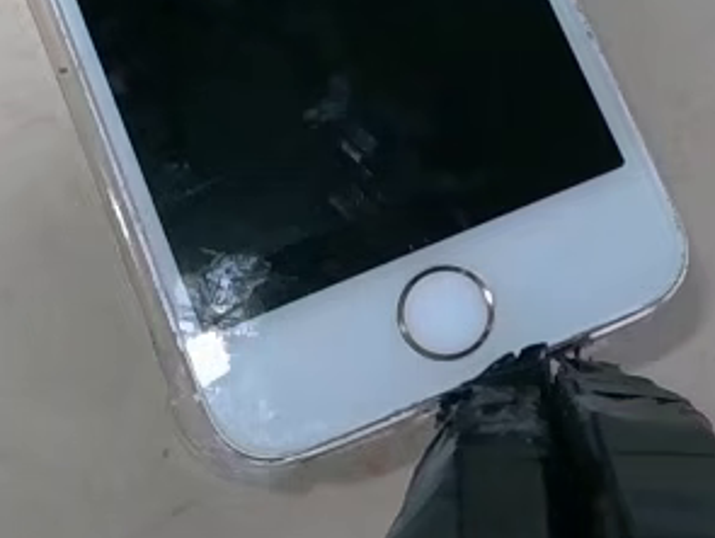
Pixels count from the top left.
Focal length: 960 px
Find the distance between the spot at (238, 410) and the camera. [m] 0.111
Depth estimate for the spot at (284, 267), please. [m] 0.111
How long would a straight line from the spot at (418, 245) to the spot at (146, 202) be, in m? 0.033
